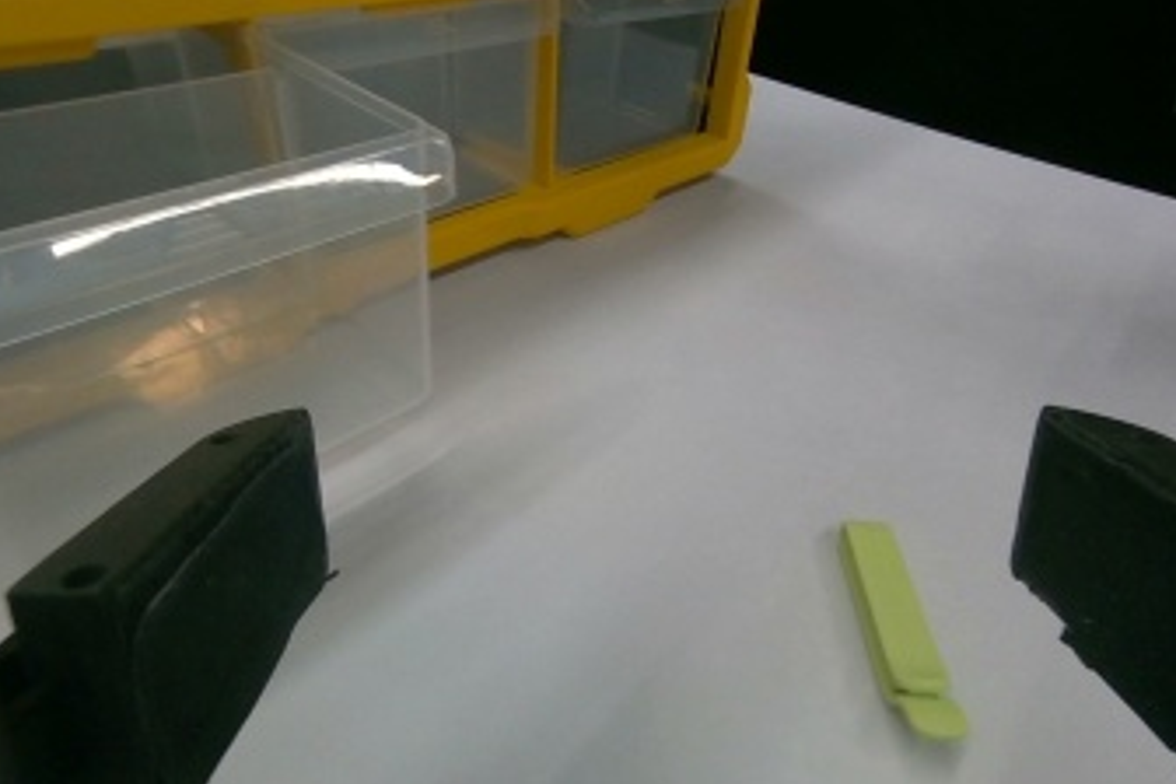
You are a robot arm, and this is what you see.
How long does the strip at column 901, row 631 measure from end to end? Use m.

roughly 0.061 meters

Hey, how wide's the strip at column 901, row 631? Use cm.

roughly 1.6 centimeters

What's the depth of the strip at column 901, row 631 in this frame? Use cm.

roughly 18.8 centimeters

